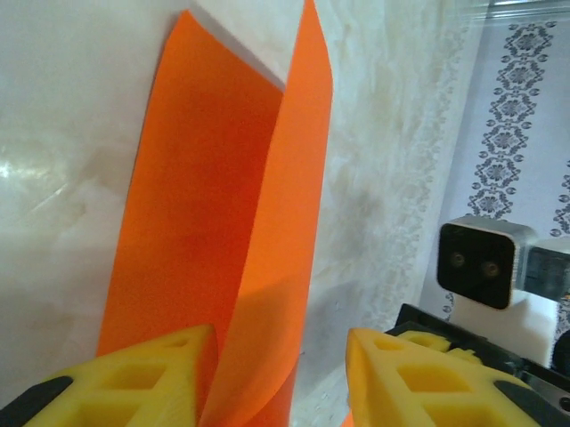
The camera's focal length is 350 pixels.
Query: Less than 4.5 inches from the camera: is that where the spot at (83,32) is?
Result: yes
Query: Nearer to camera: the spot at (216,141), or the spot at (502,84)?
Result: spot at (216,141)
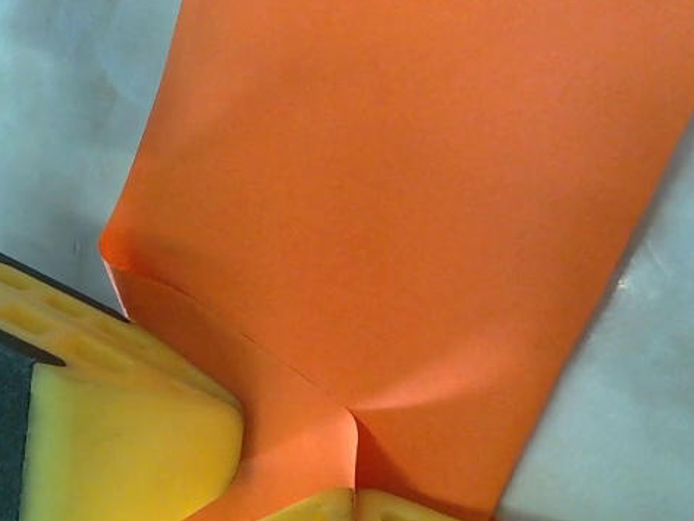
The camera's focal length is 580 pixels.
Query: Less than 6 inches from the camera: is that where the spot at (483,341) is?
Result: yes
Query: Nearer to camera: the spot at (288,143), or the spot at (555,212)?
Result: spot at (555,212)
